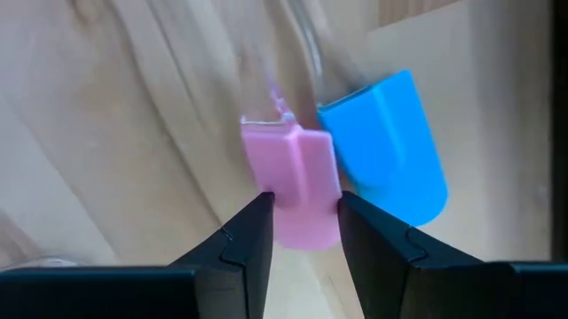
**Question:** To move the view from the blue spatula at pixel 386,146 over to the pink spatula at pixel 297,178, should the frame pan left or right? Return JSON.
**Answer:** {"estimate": "left"}

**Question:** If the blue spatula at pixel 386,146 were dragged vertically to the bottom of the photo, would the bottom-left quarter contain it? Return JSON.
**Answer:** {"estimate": "no"}

